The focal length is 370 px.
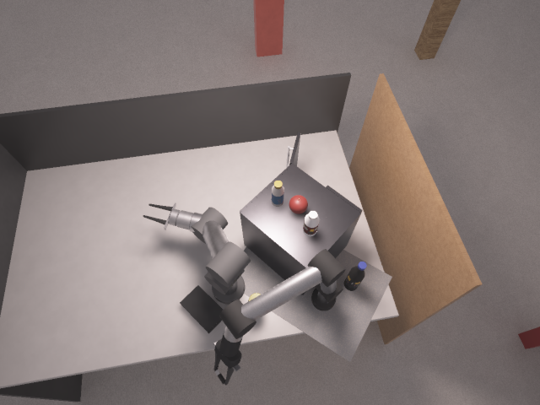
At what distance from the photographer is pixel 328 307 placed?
5.009 ft

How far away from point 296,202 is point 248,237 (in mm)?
309

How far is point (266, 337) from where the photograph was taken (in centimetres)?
150.2

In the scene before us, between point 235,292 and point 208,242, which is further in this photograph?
point 235,292

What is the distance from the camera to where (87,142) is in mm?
1800

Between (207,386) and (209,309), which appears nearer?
(209,309)

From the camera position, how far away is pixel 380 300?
157.7 centimetres

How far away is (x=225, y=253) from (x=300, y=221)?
325 millimetres

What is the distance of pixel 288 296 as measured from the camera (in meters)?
1.088

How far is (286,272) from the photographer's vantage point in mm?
1523

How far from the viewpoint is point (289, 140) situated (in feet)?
6.593

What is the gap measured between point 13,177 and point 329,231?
150.4cm

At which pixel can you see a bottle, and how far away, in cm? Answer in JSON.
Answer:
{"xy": [355, 277], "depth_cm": 146.9}

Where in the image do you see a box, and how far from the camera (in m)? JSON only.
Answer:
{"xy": [202, 309], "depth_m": 1.526}

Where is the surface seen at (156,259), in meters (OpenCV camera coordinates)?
(-0.505, 0.254, 1.667)

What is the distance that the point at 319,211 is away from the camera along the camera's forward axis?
1437 millimetres

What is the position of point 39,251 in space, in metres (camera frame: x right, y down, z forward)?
(-1.039, 0.218, 1.685)

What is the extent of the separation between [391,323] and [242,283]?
1.008 metres

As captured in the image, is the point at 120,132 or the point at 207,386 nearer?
the point at 120,132
